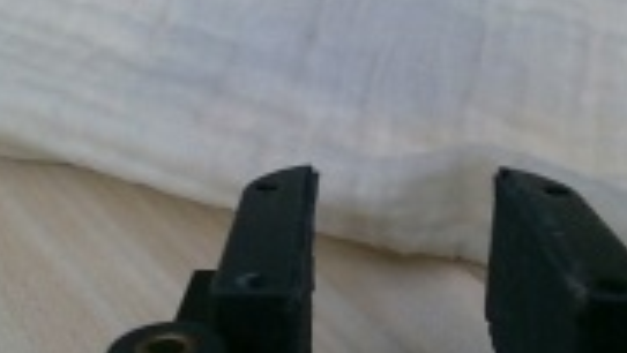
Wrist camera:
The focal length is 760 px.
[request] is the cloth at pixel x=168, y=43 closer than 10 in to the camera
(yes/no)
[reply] Yes.
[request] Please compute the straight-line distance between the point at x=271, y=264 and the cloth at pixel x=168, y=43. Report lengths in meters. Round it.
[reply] About 0.10 m.
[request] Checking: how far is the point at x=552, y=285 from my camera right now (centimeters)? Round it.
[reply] About 8 cm.
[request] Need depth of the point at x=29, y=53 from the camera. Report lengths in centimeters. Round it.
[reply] About 16 cm.
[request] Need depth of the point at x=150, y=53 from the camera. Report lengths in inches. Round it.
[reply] About 6 in.
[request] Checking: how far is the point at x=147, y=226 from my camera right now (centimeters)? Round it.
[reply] About 15 cm.
